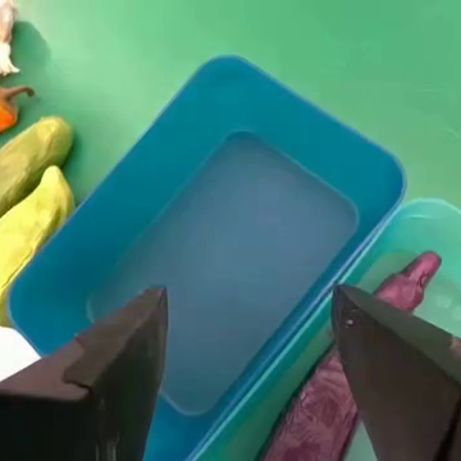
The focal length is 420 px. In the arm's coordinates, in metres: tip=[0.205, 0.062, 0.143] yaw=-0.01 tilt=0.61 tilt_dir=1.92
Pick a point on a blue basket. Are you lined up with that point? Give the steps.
Blue basket: at (236, 211)
Spot straight below the gripper: (293, 308)
Gap right in the image ~ -0.036 m
Gap up in the image ~ 0.064 m
Image right, in the arm's axes = (cos(yaw), sin(yaw)) = (cos(-0.01), sin(-0.01)) = (1.000, -0.010)
Image up, in the arm's axes = (-sin(yaw), cos(yaw)) = (0.010, 1.000)
Move = gap right * image right + gap up * image up = -0.036 * (1.000, -0.010) + 0.064 * (0.010, 1.000) = (-0.035, 0.064) m
New position = tip + move = (0.205, 0.062) + (-0.035, 0.064) = (0.170, 0.126) m
Length of the move = sqrt((-0.035)**2 + 0.064**2) = 0.073 m
Lined up (within 0.02 m)? 0.073 >= 0.02, so no
